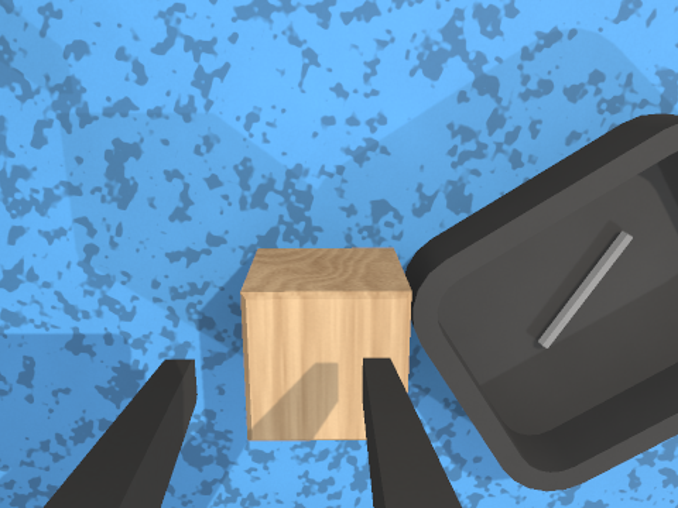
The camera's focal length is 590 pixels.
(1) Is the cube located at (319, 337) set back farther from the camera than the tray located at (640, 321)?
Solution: No
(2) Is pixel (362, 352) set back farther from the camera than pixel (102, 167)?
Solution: No
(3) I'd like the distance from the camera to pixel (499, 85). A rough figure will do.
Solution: About 17 centimeters
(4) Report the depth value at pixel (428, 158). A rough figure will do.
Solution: About 18 centimeters
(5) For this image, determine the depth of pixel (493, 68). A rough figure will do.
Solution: About 17 centimeters
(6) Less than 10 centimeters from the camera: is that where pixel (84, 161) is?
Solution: No
